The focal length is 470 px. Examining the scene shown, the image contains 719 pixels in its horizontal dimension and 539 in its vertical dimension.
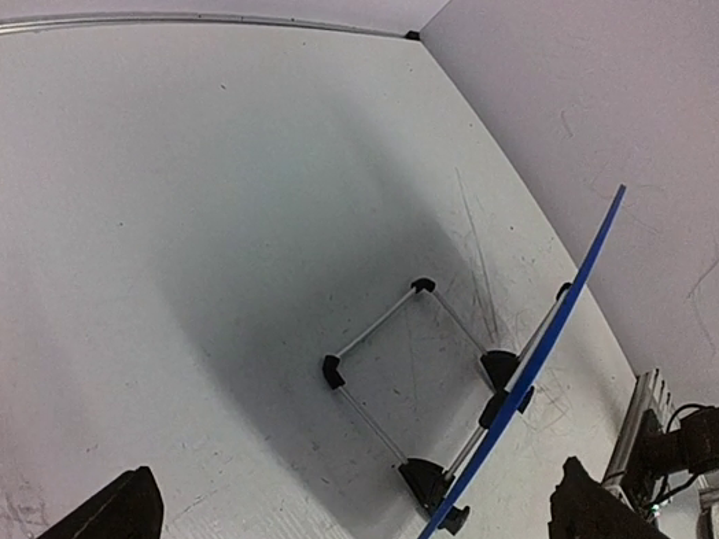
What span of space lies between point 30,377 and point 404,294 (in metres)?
0.317

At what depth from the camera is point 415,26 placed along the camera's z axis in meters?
0.764

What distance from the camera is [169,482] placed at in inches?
9.46

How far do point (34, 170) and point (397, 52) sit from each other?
0.564m

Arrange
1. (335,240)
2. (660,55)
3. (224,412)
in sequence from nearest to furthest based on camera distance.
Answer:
(224,412) → (335,240) → (660,55)

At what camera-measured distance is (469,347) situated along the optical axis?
0.456 m

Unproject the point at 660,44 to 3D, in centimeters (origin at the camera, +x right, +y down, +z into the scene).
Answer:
(45.3, -33.6, 54.5)

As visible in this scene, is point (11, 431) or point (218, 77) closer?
point (11, 431)

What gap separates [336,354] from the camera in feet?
1.166

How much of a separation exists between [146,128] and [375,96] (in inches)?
12.50

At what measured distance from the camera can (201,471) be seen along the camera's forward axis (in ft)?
0.838

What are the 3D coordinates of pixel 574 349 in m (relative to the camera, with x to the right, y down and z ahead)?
(0.295, 0.110, 0.591)

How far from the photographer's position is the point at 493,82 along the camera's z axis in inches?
29.00

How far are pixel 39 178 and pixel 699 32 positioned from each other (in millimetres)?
810

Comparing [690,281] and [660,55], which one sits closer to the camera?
[660,55]

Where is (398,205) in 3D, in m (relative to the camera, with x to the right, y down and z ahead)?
(0.041, -0.068, 0.490)

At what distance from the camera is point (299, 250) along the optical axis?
382 millimetres

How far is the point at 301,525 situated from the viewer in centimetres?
27.5

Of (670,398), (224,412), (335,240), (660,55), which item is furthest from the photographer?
(670,398)

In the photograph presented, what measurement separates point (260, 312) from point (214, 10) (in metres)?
0.379

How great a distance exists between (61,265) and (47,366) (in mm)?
67

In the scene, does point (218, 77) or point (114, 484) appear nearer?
point (114, 484)

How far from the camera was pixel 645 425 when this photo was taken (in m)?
0.590
